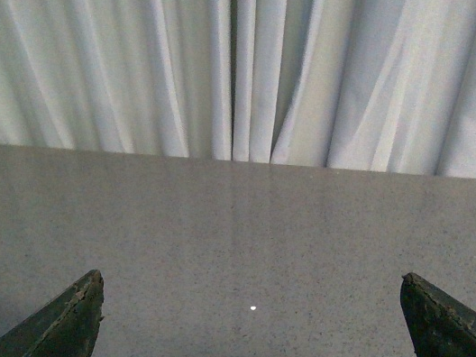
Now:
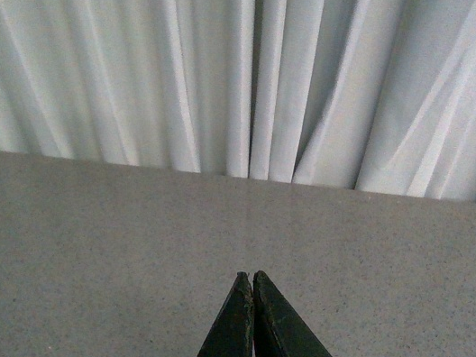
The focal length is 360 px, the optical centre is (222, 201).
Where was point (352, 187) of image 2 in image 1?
[323, 165]
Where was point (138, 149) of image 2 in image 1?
[133, 137]
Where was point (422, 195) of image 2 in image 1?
[384, 169]
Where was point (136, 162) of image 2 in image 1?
[131, 150]
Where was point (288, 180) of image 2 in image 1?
[267, 161]
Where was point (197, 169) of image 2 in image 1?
[186, 154]
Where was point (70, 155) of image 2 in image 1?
[72, 146]
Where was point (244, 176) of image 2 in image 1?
[228, 158]
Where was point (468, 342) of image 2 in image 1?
hidden
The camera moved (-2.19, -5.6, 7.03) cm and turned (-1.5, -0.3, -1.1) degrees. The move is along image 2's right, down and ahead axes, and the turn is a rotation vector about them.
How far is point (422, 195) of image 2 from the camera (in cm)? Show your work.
Same point in image 1: (384, 169)
Lens distortion: small
With the camera's turn undone = (384, 169) rotated by (1.5, 0.3, 1.1) degrees = (387, 163)
Shift in x = 387 - 422 = -35 px
Pixels from centre = 387 - 222 = 165 px
Depth = (focal length × move right - pixels from centre × move ahead) / shift = (360 × (-2.19) - 165 × 7.03) / (-35) = (-788.4 - 1159.95) / (-35) = -1948.35 / (-35) = 55.7 cm
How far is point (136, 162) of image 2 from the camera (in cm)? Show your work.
Same point in image 1: (131, 150)
Lens distortion: small
With the camera's turn undone = (131, 150) rotated by (1.5, 0.3, 1.1) degrees = (134, 139)
Shift in y = 139 - 162 = -23 px
Pixels from centre = 139 - 201 = -62 px
Depth = (focal length × move down - pixels from centre × move ahead) / shift = (360 × (-5.6) - (-62) × 7.03) / (-23) = (-2016 - (-435.86)) / (-23) = -1580.14 / (-23) = 68.7 cm
